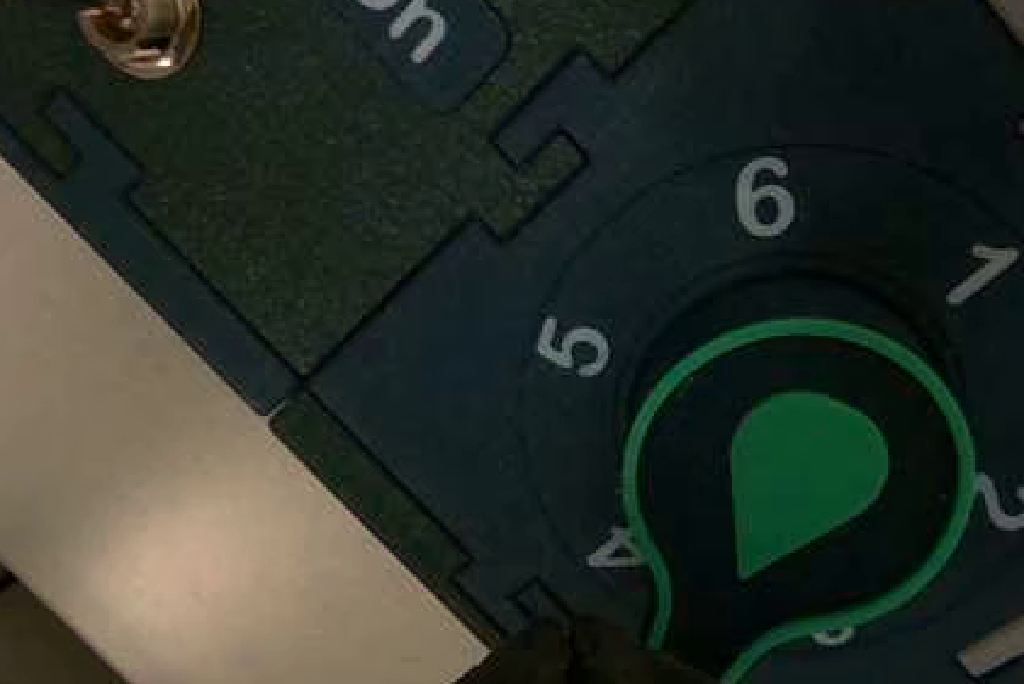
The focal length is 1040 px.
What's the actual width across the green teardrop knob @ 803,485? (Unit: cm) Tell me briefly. The breadth of the green teardrop knob @ 803,485 is about 4.1 cm.
